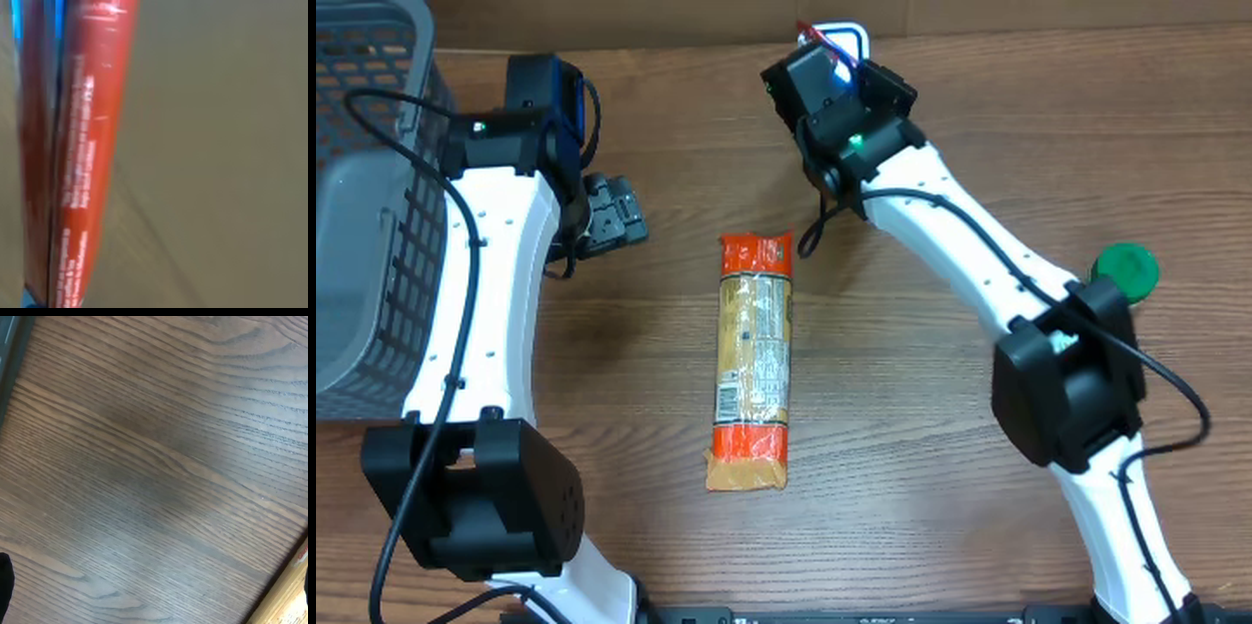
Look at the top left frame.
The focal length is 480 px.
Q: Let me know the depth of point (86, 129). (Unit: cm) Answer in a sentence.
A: Point (86, 129) sits 6.8 centimetres from the camera.
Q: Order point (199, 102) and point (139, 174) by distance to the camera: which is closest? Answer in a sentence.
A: The nearer to the camera, of point (199, 102) and point (139, 174), is point (199, 102).
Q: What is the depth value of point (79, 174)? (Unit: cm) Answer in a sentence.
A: In this image, the depth of point (79, 174) is roughly 7.0 centimetres.
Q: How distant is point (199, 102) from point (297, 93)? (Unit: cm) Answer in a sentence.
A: Point (297, 93) and point (199, 102) are 6.6 centimetres apart.
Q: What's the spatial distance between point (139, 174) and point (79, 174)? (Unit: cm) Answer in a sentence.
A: Between point (139, 174) and point (79, 174), the distance is 38.5 centimetres.
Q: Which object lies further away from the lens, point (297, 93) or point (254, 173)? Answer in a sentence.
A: Depth comparison of point (297, 93) and point (254, 173): the farther is point (254, 173).
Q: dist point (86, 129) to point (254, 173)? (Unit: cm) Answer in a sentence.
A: In the real scene, point (86, 129) and point (254, 173) are separated by 34.9 centimetres, point to point.
